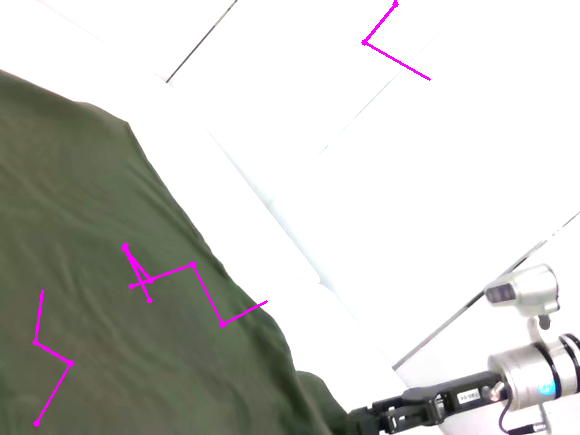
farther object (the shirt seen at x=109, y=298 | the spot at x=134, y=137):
the spot at x=134, y=137
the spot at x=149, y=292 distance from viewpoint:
19.8 in
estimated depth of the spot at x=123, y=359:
16.0 in
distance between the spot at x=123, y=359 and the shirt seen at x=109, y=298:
2.5 in
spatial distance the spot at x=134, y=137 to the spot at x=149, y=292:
12.3 in
